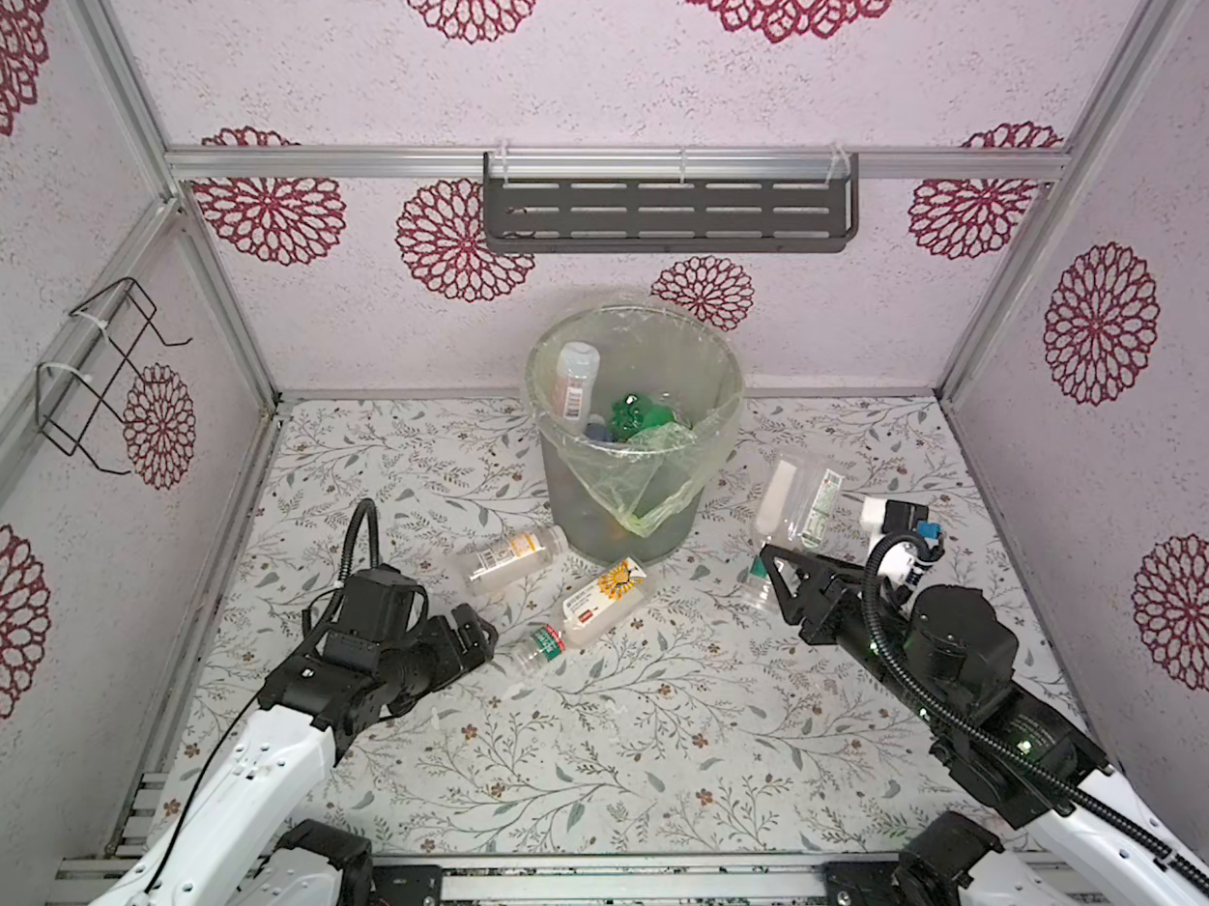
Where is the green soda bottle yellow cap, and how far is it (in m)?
(630, 413), 0.889 m
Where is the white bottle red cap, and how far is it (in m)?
(576, 373), 0.917 m
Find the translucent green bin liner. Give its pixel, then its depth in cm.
(637, 397), 90.0 cm
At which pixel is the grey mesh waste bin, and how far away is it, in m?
(634, 405), 0.897 m
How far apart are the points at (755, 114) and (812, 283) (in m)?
0.299
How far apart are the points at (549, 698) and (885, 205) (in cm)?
82.2
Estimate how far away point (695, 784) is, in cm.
83.2
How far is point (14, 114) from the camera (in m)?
0.719
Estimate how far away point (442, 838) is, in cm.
79.5
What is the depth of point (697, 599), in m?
0.986
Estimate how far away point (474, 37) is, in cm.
84.5
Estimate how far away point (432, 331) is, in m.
1.185
